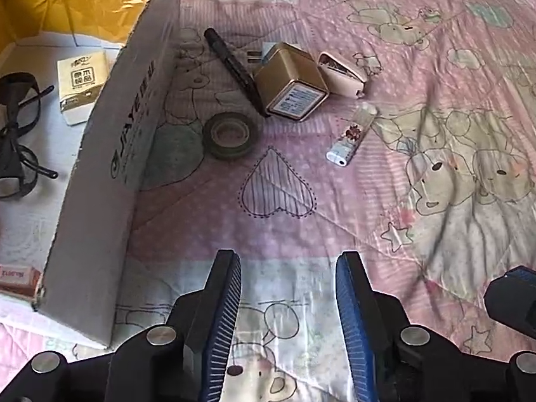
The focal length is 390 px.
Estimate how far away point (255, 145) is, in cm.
33.6
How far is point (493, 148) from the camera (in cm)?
37.8
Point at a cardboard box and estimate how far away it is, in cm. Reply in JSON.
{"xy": [27, 15], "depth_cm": 33.3}
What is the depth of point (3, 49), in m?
0.34
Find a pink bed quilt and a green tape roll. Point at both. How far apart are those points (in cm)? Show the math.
Pink bed quilt: pixel (507, 147), depth ≈ 38.4 cm
Green tape roll: pixel (228, 133), depth ≈ 33.7 cm
Offset in the image plane ≈ 29.6 cm
Depth offset = 38.4 − 33.7 = 4.7 cm
Distance = √(offset in the image plane² + depth offset²) = √(29.6² + 4.7²) = 30.0 cm
